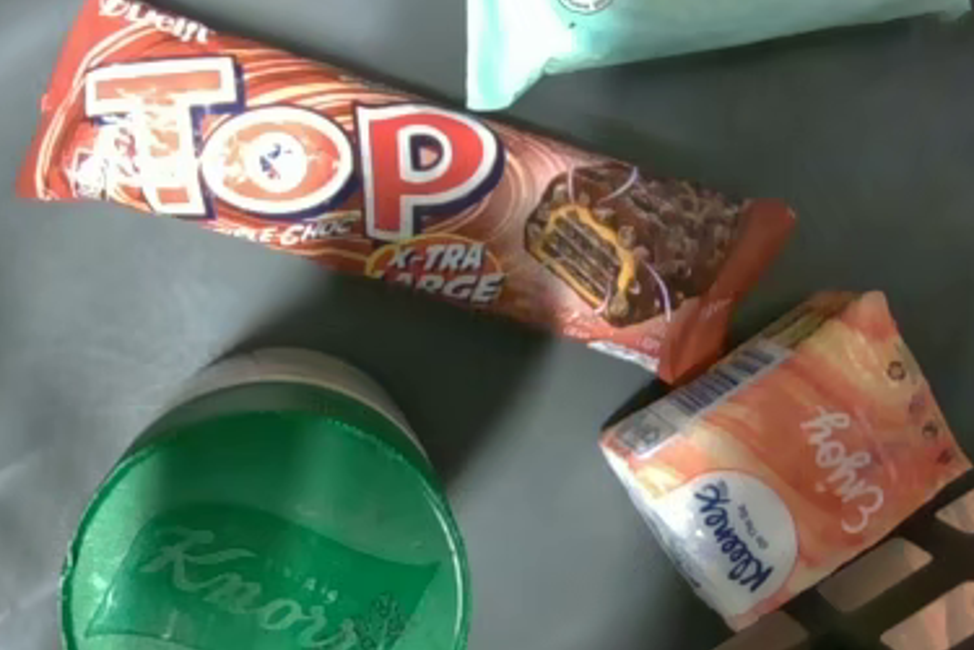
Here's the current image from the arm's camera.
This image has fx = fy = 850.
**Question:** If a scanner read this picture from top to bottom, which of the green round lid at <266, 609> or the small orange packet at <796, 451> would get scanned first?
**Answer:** the small orange packet

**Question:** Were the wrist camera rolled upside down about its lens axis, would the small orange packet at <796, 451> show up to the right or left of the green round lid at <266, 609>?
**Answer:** left

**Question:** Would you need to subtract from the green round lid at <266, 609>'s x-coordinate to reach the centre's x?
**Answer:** no

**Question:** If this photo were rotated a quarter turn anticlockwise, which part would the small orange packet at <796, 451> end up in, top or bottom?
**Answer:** top

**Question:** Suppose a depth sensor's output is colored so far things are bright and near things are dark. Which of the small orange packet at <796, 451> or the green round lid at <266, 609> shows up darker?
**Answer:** the green round lid

